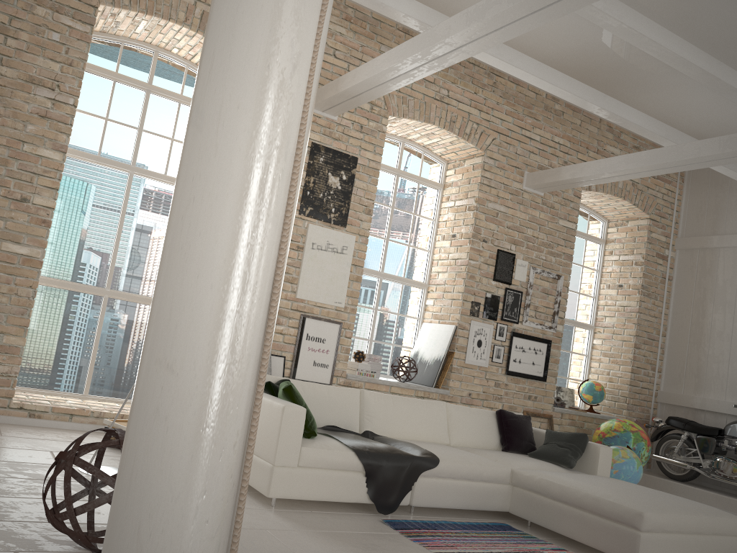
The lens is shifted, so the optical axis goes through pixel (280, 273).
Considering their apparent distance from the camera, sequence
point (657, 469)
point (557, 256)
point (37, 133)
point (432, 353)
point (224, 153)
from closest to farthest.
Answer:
point (224, 153), point (37, 133), point (432, 353), point (557, 256), point (657, 469)

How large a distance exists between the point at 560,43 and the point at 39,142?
5507mm

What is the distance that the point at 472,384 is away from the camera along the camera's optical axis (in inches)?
300

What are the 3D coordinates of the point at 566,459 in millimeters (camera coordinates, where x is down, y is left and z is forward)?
(1582, -2432, 5443)

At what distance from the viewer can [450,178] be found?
820 centimetres

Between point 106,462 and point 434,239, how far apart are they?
17.0ft

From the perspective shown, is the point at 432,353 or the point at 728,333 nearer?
the point at 432,353

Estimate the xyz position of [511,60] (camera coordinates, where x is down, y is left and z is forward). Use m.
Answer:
(-2.07, -2.25, 6.25)

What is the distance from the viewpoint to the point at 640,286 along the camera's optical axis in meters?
9.05

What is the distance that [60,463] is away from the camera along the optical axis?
3.00 m

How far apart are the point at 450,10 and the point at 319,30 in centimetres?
622

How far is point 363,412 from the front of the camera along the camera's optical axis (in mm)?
5354

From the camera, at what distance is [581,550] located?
4506 millimetres

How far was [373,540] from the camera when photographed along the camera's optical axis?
3839mm

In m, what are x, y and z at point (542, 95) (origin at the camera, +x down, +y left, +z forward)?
(-2.27, -3.36, 8.21)

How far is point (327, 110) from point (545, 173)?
2976mm

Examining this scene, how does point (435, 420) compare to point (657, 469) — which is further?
point (657, 469)

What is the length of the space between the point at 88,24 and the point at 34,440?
11.7 ft

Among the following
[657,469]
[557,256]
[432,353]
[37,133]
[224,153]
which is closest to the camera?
[224,153]

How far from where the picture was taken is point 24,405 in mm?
5403

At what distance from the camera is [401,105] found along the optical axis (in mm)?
7207

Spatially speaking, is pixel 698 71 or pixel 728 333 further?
pixel 728 333

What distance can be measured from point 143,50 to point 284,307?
3.02 m
